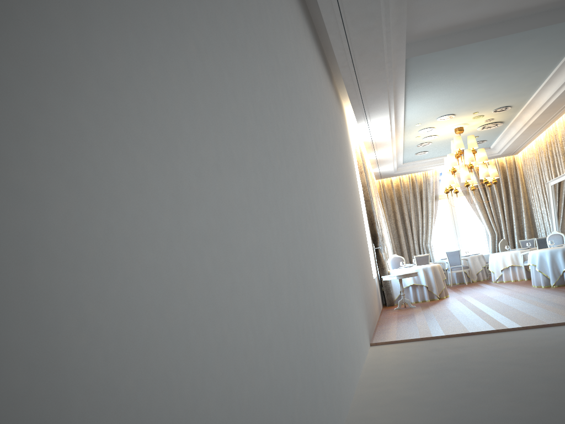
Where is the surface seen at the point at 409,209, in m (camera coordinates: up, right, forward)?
(0.09, 4.68, 18.08)

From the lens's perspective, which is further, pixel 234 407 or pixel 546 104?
pixel 546 104

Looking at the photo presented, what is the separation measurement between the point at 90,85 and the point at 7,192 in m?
0.40

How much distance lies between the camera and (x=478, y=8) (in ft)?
23.5

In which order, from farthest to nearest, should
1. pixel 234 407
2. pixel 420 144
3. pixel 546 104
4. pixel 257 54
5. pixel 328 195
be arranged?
pixel 420 144
pixel 546 104
pixel 328 195
pixel 257 54
pixel 234 407

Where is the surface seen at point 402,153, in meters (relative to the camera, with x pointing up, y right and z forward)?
(1.81, 3.71, 15.11)

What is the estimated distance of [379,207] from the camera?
54.3ft

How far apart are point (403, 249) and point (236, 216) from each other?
53.8 ft

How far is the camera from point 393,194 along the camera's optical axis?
18049mm

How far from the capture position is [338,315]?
442 cm

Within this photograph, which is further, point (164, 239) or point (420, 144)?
point (420, 144)

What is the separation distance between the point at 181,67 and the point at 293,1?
149 inches

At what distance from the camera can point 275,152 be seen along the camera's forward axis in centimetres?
297

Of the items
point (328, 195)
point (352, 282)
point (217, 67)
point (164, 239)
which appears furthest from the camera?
point (352, 282)

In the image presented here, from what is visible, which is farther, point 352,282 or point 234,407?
point 352,282

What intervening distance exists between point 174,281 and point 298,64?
3.64 metres

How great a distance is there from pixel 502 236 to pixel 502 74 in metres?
9.10

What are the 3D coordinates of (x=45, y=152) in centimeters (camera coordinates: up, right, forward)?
(12, -46, 95)

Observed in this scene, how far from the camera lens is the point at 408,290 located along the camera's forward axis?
11.9 meters

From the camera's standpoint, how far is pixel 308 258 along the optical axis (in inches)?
136

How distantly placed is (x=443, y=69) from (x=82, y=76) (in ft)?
28.3

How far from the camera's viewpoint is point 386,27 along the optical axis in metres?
6.38

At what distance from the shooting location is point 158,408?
1188 millimetres
